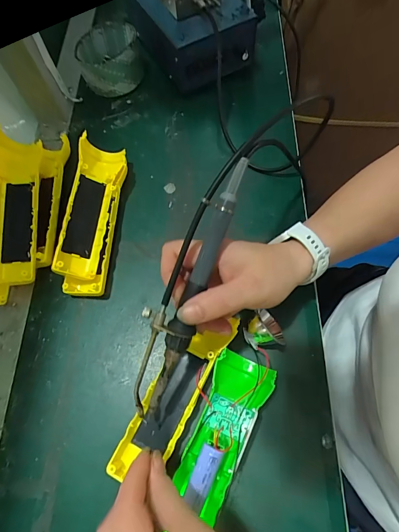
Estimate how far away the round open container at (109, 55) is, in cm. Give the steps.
Edges: (109, 21), (109, 97)
True size ≈ 10.6 cm
Size in pixels = 97 - 21 = 76 px
Focal length ≈ 320 px
Distance = focal length * true size / size in pixels = 320 * 10.6 / 76 = 44.6 cm
